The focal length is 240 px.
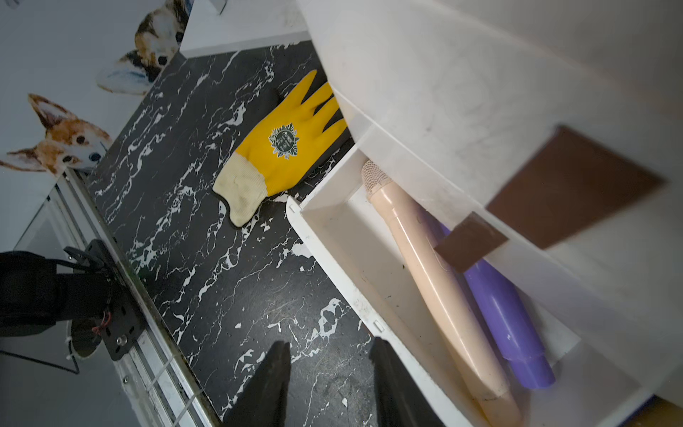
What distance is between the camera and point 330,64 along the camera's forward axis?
0.398 feet

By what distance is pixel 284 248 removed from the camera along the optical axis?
1.014 ft

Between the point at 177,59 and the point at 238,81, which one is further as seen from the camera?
the point at 177,59

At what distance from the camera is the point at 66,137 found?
485mm

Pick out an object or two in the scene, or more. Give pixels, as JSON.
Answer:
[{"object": "brown handle", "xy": [573, 185]}]

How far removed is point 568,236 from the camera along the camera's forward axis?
68 millimetres

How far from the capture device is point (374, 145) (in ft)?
0.54

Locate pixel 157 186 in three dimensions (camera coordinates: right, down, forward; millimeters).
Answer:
(-298, -48, 411)

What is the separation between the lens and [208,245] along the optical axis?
0.35 m

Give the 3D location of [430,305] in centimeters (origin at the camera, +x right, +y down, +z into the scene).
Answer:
(8.6, 7.2, 20.8)

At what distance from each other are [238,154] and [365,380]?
11.42 inches

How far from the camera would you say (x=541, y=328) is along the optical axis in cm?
20.6

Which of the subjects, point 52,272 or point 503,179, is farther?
point 52,272

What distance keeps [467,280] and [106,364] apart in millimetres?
518

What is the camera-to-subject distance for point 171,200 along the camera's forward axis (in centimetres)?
39.3

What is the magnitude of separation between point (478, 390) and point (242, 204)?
0.30m

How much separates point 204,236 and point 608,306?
15.70 inches

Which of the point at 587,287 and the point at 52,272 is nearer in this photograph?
the point at 587,287
